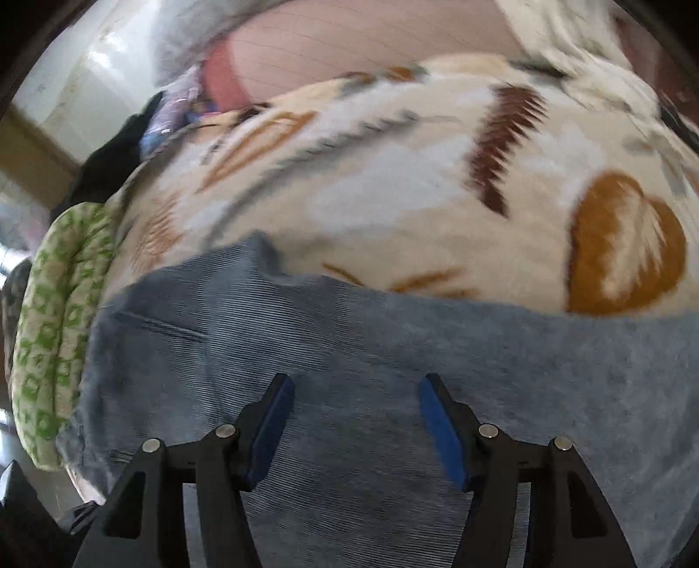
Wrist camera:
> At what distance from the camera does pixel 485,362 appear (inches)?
Approx. 4.3 in
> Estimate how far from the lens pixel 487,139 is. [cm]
Approx. 17.0 cm
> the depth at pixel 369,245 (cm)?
Approx. 16.7 cm
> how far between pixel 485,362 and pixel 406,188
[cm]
Approx. 12.9 cm
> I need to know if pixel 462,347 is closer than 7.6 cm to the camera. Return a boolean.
False
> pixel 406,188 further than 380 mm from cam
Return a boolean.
False
